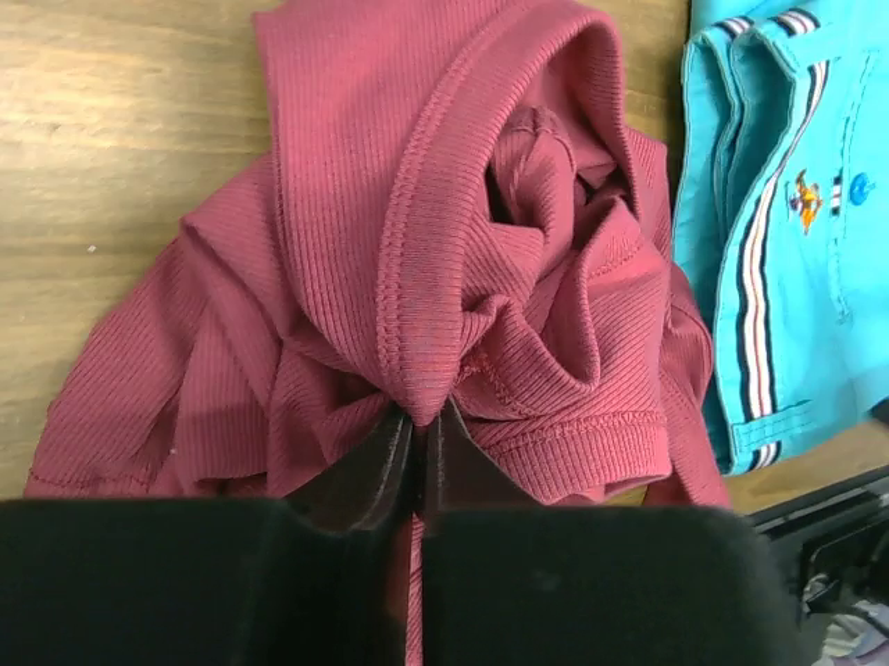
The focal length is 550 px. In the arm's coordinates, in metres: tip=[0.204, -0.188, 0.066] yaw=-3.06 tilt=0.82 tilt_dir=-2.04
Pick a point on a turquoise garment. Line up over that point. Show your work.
Turquoise garment: pixel (782, 232)
Going straight down, the gripper lands at: (358, 365)
Gap right in the image ≈ 0.189 m
Gap up in the image ≈ 0.047 m
Image right, in the arm's axes = (cos(yaw), sin(yaw)) = (cos(-3.06), sin(-3.06)) = (-0.997, -0.082)
Image up, in the arm's axes = (-sin(yaw), cos(yaw)) = (0.082, -0.997)
Move = gap right × image right + gap up × image up = 0.189 × (-0.997, -0.082) + 0.047 × (0.082, -0.997) = (-0.185, -0.062) m
Goal = tip + move = (0.204, -0.188) + (-0.185, -0.062) = (0.019, -0.250) m
Length of the move = √((-0.185)² + (-0.062)²) = 0.195 m
Lined up to begin with (within 0.02 m)? 0.195 ≥ 0.02, so no
